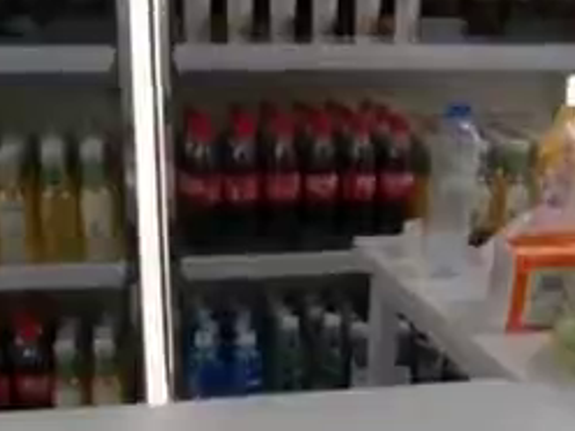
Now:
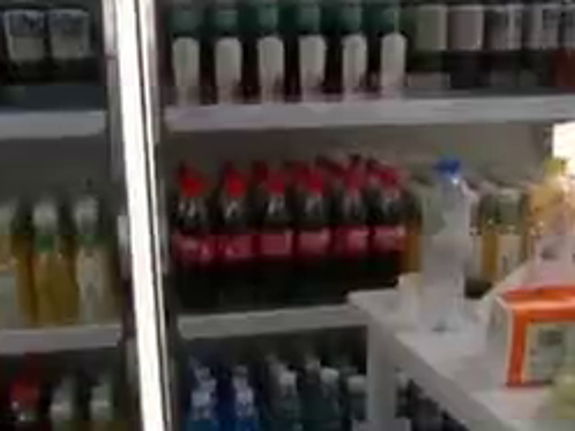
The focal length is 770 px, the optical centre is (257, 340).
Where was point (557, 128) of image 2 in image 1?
[572, 79]
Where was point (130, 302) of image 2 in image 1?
[135, 241]
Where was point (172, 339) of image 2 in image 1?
[176, 280]
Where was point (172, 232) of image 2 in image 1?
[179, 173]
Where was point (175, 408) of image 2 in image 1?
[177, 348]
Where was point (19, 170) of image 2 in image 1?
[27, 105]
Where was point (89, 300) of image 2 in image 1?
[94, 237]
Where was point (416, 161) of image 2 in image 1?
[426, 106]
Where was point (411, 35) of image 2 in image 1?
out of view
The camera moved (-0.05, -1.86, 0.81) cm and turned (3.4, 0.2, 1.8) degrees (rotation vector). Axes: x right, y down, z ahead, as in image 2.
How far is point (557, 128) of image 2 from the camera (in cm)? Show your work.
In image 1: (572, 79)
Lens distortion: small
Corrected for the turn = (572, 79) rotated by (-3.4, -0.2, -1.8) degrees = (556, 120)
Disparity in y = 120 − 128 = -8 px, too small to triangulate
Depth ≈ 175.0 cm
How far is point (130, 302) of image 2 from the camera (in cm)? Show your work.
In image 1: (135, 241)
Lens distortion: small
Corrected for the turn = (135, 241) rotated by (-3.4, -0.2, -1.8) degrees = (131, 291)
Disparity in y = 291 − 302 = -11 px
Pixels from centre = 291 − 340 = -49 px
Depth = (focal length × move down − pixels from centre × move ahead) / disparity = (770 × (-1.86) − (-49) × 0.81) / (-11) = (-1432.2 − (-39.69)) / (-11) = -1392.51 / (-11) = 126.6 cm
